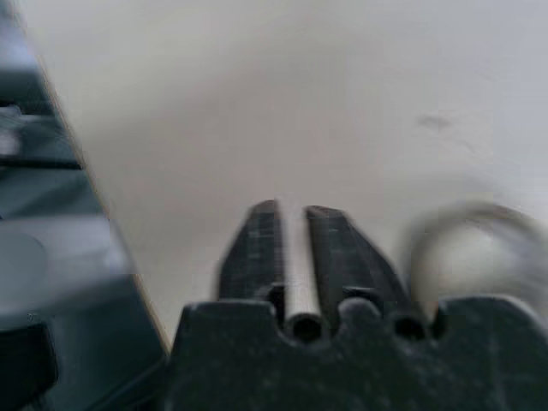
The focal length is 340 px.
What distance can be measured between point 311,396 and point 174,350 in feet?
0.07

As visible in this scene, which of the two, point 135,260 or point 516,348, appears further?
point 135,260

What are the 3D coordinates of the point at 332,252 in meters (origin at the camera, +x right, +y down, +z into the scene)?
(0.014, 0.011, 0.076)

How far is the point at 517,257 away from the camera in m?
0.12

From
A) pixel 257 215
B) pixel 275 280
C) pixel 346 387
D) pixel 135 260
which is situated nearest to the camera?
pixel 346 387

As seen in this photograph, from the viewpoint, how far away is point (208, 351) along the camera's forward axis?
0.169 ft

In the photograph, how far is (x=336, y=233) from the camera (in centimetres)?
8.4

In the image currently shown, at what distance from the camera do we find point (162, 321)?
12.5cm

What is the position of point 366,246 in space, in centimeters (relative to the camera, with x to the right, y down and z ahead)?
(2.4, 1.1, 8.3)

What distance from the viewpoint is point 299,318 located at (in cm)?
6.1

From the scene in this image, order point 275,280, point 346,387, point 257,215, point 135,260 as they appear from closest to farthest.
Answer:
point 346,387
point 275,280
point 257,215
point 135,260

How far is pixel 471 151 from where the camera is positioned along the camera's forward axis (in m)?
0.13

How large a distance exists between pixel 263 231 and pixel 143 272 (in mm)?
69

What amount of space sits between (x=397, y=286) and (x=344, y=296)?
0.041 feet

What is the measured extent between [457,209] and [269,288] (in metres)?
0.09

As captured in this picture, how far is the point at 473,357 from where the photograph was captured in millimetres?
48

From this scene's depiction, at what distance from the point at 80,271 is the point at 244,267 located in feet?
1.08

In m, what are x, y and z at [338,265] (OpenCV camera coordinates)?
(0.015, 0.014, 0.072)

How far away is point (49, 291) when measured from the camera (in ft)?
1.06

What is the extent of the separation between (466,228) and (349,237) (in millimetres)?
61

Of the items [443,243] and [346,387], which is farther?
[443,243]

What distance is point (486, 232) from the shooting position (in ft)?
0.39

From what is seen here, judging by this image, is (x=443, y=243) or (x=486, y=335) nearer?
(x=486, y=335)
